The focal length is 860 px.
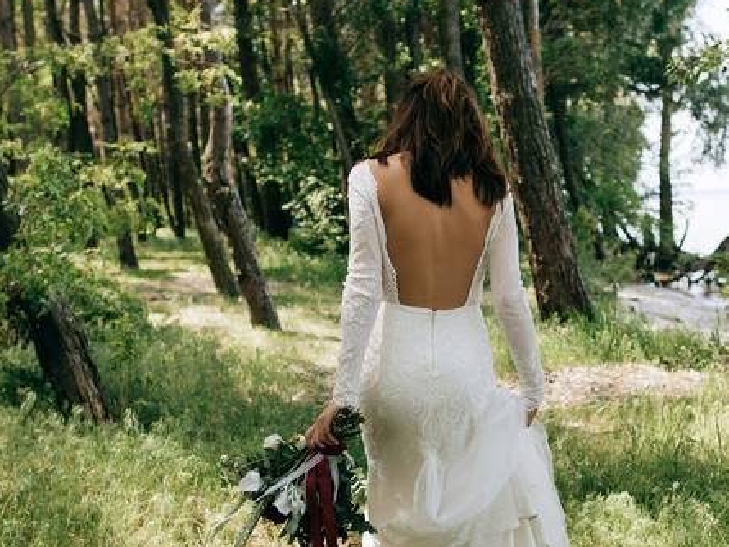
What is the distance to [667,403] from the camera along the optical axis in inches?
262

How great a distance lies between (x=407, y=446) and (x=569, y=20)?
823 inches

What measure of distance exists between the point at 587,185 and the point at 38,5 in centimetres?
1546

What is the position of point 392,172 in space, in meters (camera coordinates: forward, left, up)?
(3.22, -0.11, 0.37)

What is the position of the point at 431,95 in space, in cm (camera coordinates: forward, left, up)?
(326, -26, 66)

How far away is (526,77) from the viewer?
9.80 meters

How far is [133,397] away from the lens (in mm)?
7733

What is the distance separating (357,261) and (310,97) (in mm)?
23159

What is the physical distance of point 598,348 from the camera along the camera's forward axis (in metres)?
8.86

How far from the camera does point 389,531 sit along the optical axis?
3.34 m

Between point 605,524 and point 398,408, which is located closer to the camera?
point 398,408

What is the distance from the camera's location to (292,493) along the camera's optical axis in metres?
3.31

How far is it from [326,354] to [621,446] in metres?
4.87

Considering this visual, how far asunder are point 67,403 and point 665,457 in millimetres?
4635

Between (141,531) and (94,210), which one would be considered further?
(94,210)

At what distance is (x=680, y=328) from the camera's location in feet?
34.1

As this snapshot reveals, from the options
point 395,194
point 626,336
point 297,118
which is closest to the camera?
point 395,194

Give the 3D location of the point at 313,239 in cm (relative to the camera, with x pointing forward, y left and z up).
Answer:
(1911, 107, 71)

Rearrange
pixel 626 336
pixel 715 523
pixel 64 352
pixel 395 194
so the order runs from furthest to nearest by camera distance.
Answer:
pixel 626 336, pixel 64 352, pixel 715 523, pixel 395 194

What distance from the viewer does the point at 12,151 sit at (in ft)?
32.8

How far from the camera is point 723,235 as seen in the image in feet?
74.1

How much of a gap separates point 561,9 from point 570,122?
291 centimetres

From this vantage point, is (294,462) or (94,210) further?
(94,210)
